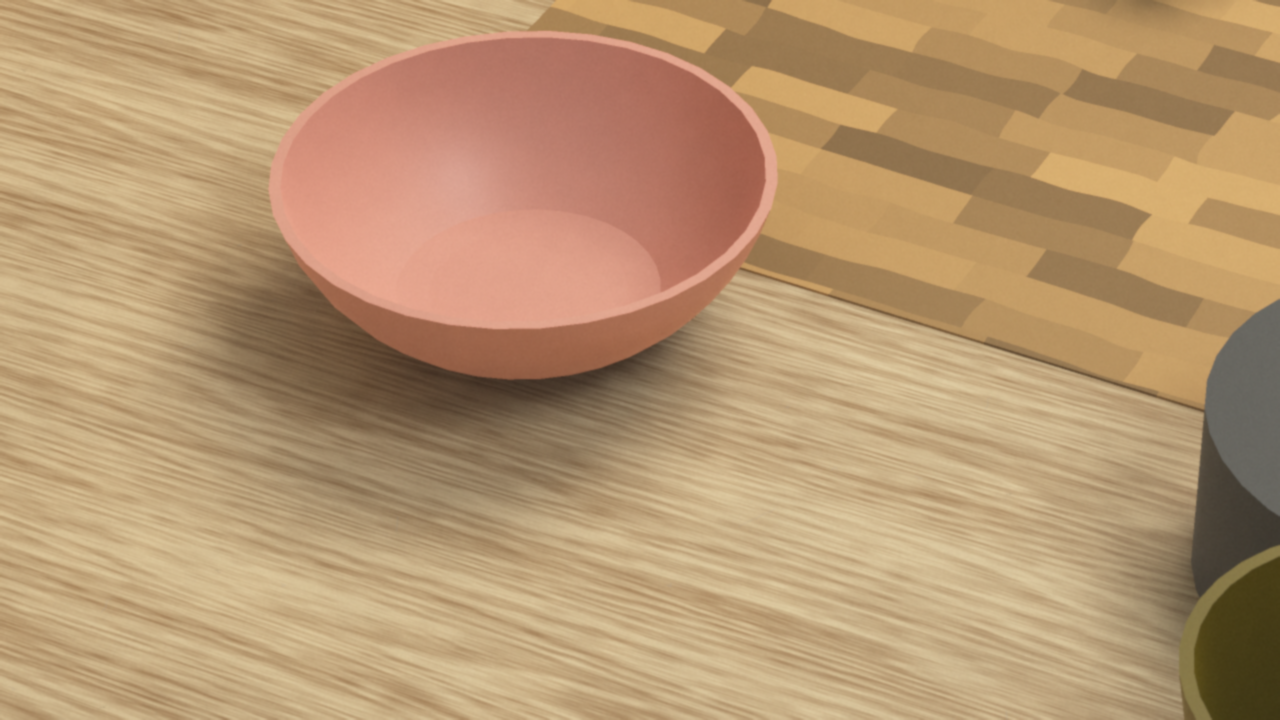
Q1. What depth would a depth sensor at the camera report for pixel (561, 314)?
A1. 1058 mm.

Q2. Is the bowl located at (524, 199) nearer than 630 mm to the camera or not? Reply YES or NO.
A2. NO.

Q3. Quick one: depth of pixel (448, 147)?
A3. 1093 mm.

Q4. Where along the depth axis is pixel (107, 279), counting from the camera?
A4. 1081 mm.

